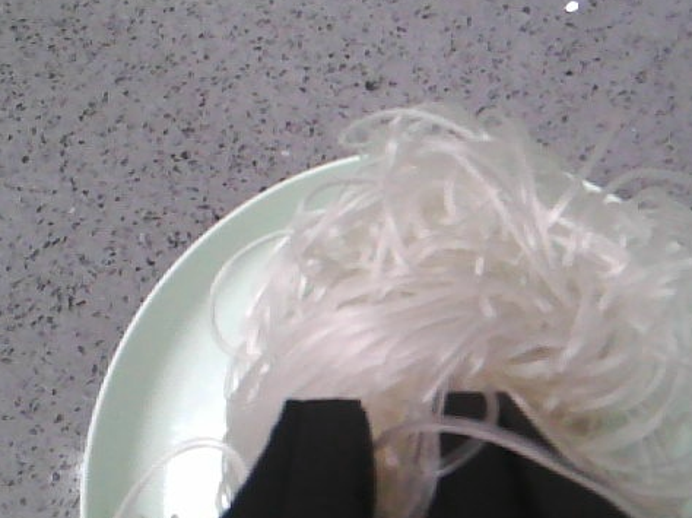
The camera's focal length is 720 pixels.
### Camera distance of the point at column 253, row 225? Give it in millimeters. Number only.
221

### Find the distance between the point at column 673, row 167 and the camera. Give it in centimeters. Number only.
24

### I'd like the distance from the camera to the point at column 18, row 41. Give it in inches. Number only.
11

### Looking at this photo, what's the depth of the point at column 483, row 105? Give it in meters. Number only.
0.25

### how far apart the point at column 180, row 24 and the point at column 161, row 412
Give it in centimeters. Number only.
15

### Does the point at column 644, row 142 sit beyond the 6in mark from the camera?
yep

